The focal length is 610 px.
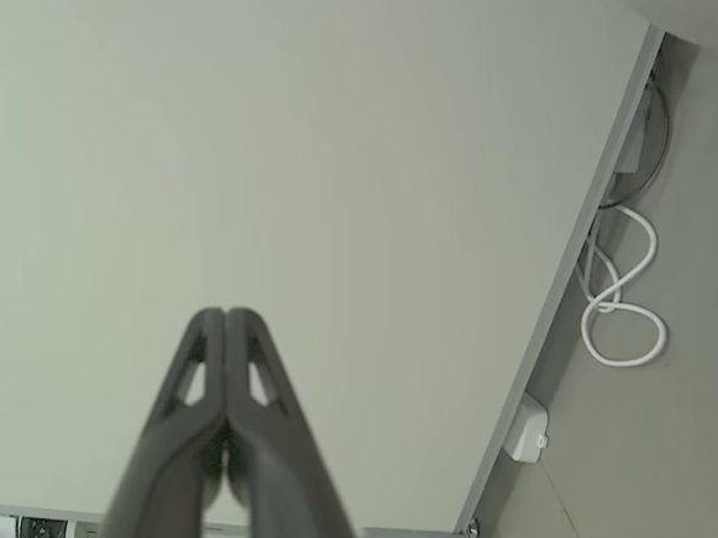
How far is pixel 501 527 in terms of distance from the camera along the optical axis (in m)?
1.089

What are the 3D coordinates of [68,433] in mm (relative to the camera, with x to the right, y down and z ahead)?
(-445, 256, 858)

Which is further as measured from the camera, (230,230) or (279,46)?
(230,230)

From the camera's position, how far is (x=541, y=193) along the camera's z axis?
805 mm

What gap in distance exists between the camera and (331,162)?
28.99 inches

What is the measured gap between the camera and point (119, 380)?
83.0cm

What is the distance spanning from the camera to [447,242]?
81.5 cm

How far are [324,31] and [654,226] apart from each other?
1.541 feet

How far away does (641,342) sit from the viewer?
2.677ft

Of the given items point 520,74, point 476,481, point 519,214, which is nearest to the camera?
point 520,74

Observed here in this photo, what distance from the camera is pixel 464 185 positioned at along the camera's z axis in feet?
2.563

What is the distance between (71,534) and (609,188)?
3.396ft

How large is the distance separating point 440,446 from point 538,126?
50.1 cm

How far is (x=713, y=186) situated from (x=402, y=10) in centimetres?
38.8

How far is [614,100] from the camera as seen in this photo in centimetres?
76.7

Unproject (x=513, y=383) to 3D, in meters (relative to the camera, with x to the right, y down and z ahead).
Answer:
(0.221, 0.169, 0.942)

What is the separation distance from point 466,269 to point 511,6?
1.035 feet

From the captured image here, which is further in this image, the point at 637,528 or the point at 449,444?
the point at 449,444

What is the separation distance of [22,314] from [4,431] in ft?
0.747

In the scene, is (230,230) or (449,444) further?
(449,444)

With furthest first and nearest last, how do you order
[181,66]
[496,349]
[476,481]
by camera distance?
[476,481] > [496,349] > [181,66]

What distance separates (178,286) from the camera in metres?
0.777

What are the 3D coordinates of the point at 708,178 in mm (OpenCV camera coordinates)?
(376, -98, 744)
